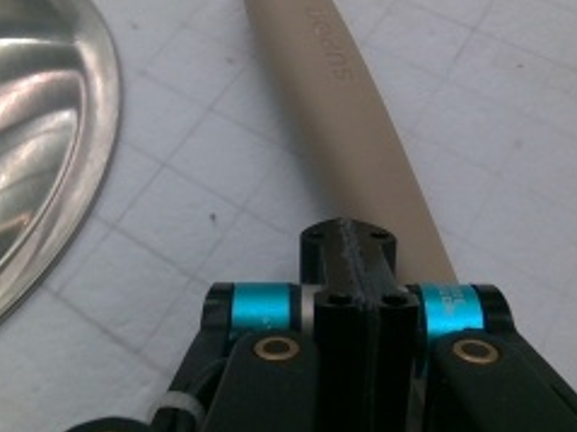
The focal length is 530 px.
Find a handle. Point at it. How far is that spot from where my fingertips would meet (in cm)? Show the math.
Where the fingertips would meet: at (337, 275), depth ≈ 11.4 cm
Handle: at (312, 54), depth ≈ 10.5 cm
Forward = object depth − fingertip depth = 10.5 − 11.4 = -0.9 cm
Right of the fingertips ≈ -0.6 cm
Down from the fingertips ≈ -4.5 cm
Straight-line distance = √(forward² + right² + down²) = √((-0.9)² + (-0.6)² + (-4.5)²) = 4.6 cm
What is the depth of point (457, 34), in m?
0.143
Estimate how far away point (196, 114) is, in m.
0.135
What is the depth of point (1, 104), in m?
0.133
